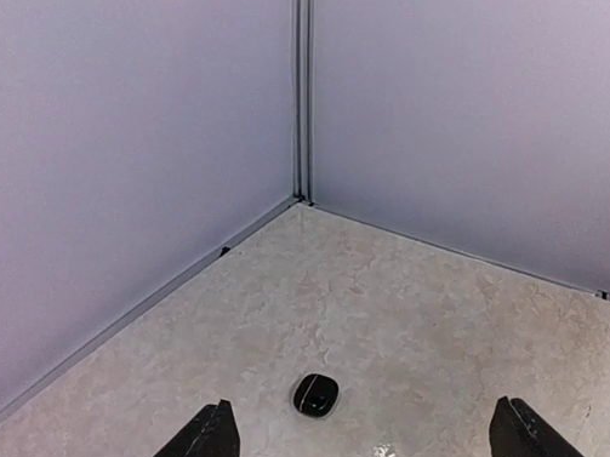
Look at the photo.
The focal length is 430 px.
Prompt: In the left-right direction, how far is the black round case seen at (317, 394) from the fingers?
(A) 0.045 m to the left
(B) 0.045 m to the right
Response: A

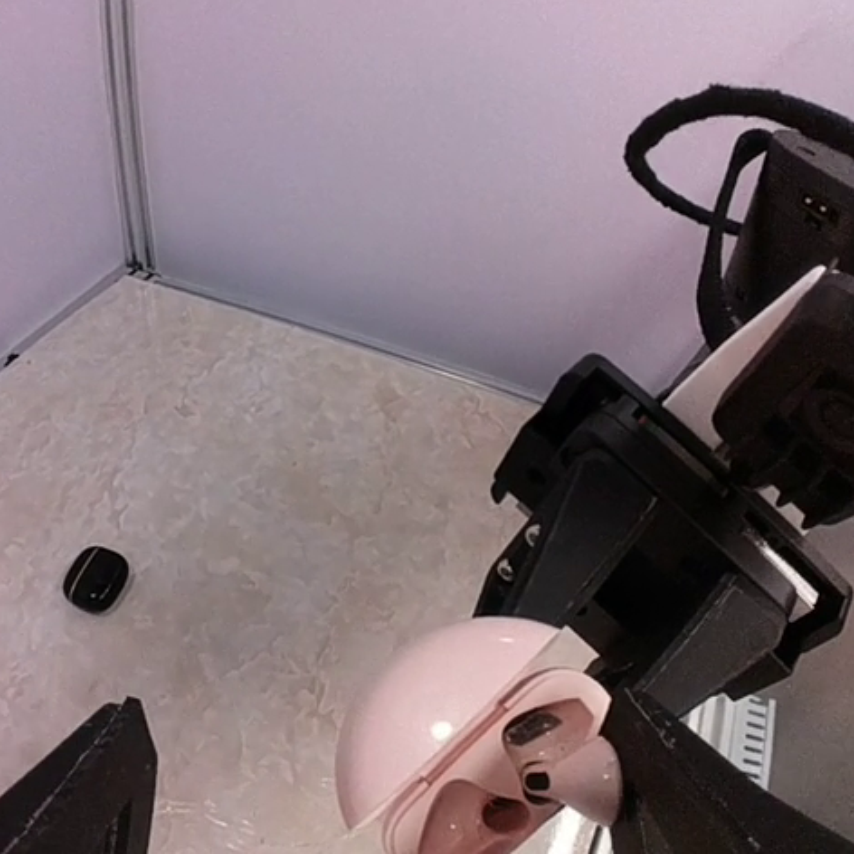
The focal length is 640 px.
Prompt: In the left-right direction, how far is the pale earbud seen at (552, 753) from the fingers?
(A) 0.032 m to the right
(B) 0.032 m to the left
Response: A

